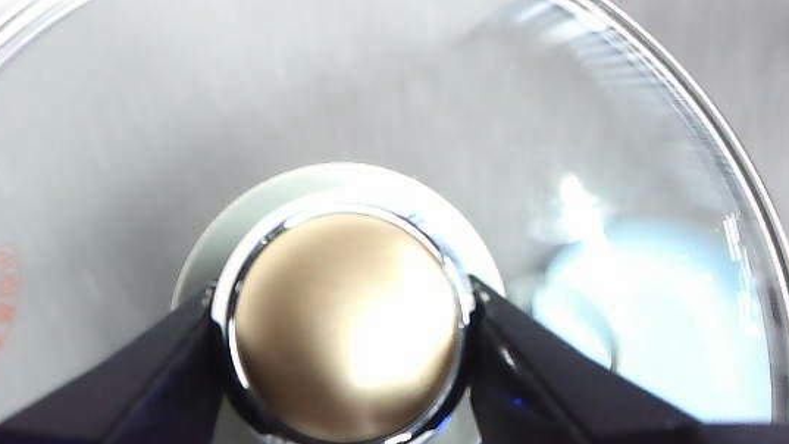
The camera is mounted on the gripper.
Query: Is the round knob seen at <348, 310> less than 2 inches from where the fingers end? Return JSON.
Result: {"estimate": true}
